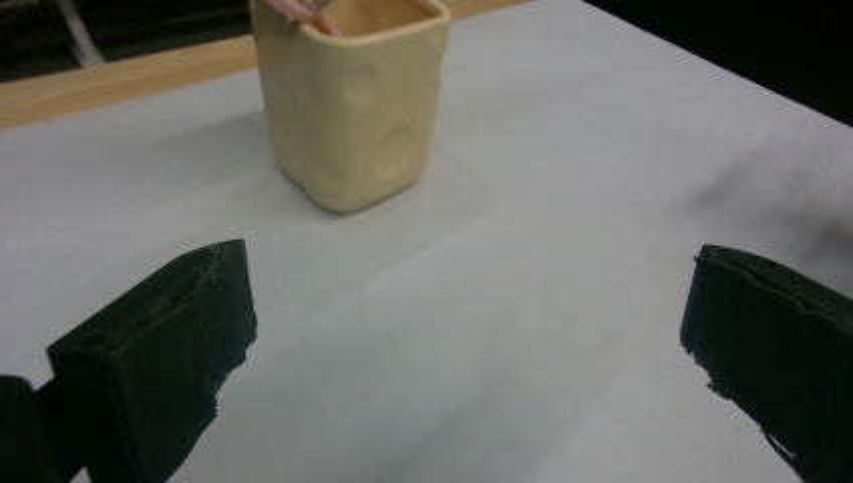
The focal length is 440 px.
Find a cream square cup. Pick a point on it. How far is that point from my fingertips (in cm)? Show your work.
Where the fingertips would meet: pixel (463, 270), depth ~ 11.4 cm
Cream square cup: pixel (349, 97), depth ~ 20.4 cm
Forward = object depth - fingertip depth = 20.4 - 11.4 = 9.0 cm
Right of the fingertips ~ -4.6 cm
Down from the fingertips ~ -7.5 cm
Straight-line distance = sqrt(forward**2 + right**2 + down**2) = sqrt(9.0**2 + (-4.6)**2 + (-7.5)**2) = 12.6 cm
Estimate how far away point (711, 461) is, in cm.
20.0
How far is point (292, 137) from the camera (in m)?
0.243
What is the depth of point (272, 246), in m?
0.246
